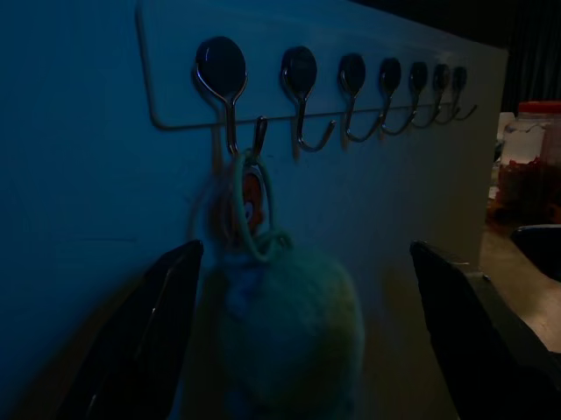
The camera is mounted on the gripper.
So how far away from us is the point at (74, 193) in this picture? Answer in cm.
9.6 centimetres from the camera.

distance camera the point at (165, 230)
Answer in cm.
Looks like 11.7 centimetres.

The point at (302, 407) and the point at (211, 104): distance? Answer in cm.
Around 10.3 centimetres, point to point.

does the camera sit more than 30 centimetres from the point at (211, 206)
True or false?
False

